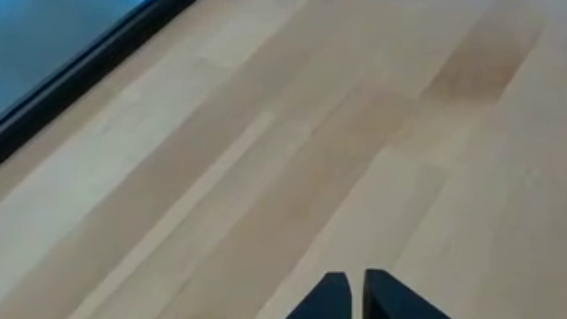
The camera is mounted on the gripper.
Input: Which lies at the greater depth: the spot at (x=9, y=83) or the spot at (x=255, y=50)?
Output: spot at (x=9, y=83)
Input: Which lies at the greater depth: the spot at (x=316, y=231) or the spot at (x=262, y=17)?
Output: spot at (x=262, y=17)
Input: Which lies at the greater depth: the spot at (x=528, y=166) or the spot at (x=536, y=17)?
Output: spot at (x=536, y=17)
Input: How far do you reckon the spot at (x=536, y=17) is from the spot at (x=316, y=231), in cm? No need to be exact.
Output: 26
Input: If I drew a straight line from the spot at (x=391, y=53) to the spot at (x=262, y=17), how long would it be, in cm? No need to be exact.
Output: 13
